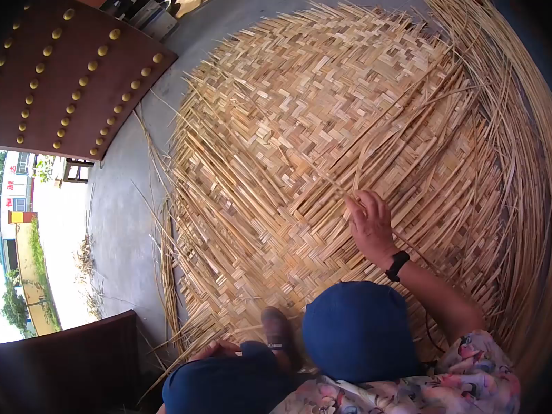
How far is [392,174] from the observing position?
52.0 centimetres

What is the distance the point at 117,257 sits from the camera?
3.419 ft

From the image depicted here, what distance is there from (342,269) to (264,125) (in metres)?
0.515

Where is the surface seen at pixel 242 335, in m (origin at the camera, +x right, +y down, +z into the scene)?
(-0.118, 0.462, 0.658)

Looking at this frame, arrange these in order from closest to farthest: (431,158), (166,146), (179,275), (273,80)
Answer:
(431,158)
(273,80)
(179,275)
(166,146)

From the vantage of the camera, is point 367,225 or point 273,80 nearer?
point 367,225

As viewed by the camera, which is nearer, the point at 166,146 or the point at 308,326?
the point at 308,326

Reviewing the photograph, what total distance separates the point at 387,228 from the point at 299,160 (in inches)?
12.88

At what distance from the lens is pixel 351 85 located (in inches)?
22.21

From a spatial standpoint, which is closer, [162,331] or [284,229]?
[284,229]

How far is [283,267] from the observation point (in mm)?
616

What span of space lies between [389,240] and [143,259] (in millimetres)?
1073

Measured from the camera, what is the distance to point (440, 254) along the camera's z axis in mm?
443

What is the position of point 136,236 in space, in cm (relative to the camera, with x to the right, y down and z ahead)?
(-74.6, 14.9, 94.6)

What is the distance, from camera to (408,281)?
1.126 ft

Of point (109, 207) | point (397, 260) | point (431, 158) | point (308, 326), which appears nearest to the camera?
point (308, 326)

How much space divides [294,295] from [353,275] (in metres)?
0.187

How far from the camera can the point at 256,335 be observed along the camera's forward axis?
0.637 metres

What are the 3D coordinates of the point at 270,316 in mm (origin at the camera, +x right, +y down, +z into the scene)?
(-15, 322, 563)

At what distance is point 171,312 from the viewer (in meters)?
0.818

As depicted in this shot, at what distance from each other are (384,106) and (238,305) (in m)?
0.797

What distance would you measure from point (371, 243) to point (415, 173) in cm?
26.2

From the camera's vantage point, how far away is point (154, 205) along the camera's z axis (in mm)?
857
